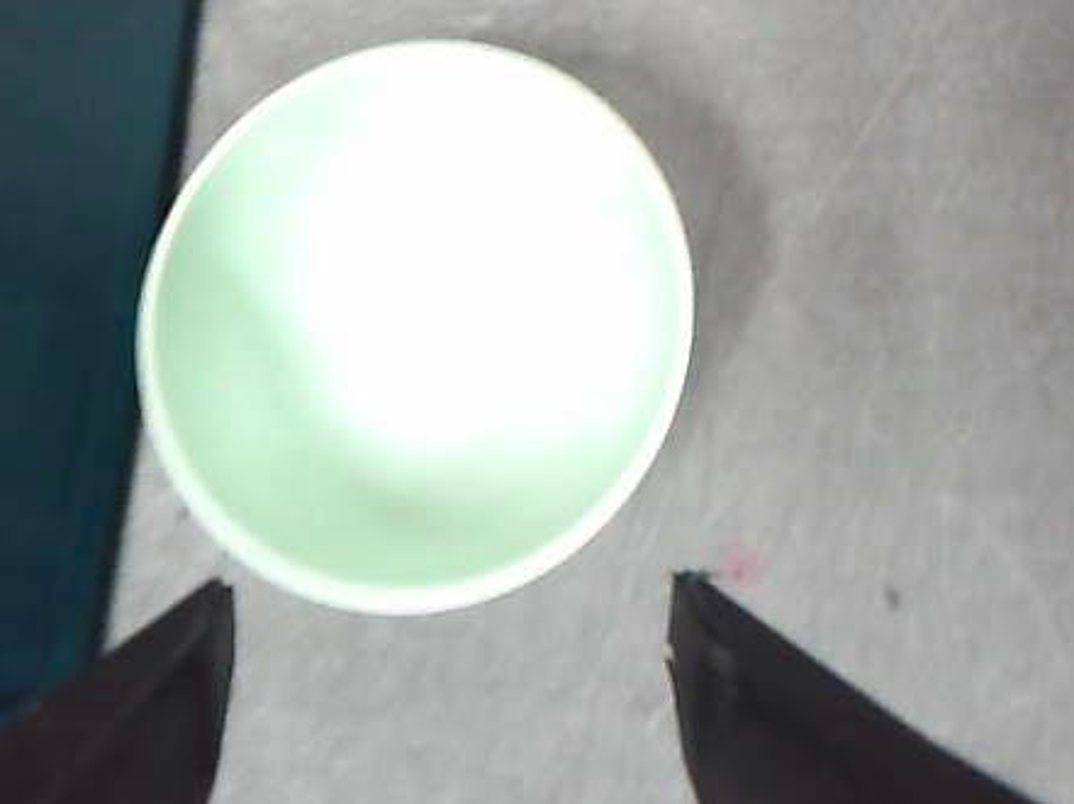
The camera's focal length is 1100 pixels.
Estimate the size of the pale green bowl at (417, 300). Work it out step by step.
Physical size: about 14.1 cm
Edges: (414, 42), (414, 612)
Apparent size = 612 - 42 = 570 px
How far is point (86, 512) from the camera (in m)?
0.324
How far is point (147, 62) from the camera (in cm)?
34.8
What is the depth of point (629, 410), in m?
0.262
